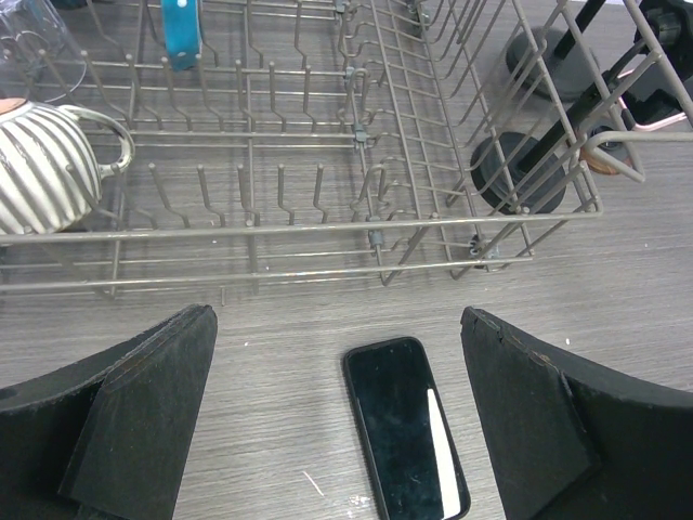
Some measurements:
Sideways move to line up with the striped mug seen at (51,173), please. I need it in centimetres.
left by 18.6 centimetres

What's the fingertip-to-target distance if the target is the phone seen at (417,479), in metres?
roughly 0.254 metres

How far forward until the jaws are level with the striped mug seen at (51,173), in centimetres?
roughly 13.6 centimetres

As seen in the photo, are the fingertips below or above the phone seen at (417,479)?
above

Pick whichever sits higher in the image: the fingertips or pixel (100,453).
the fingertips

